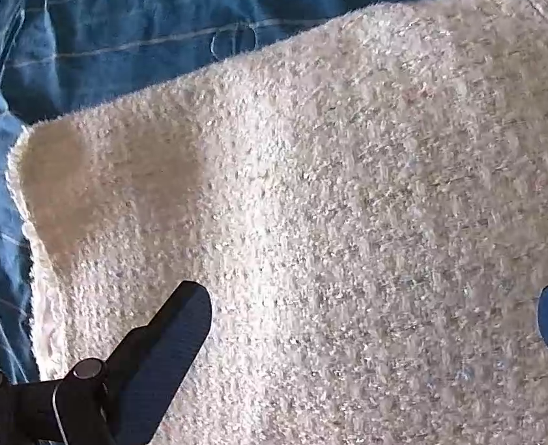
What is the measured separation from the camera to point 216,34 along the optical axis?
266 mm

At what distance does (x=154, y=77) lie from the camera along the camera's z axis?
283 millimetres

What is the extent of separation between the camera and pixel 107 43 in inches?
12.50

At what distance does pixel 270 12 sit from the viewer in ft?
0.804

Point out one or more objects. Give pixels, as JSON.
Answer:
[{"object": "fluffy cream knitted sweater", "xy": [403, 232]}]
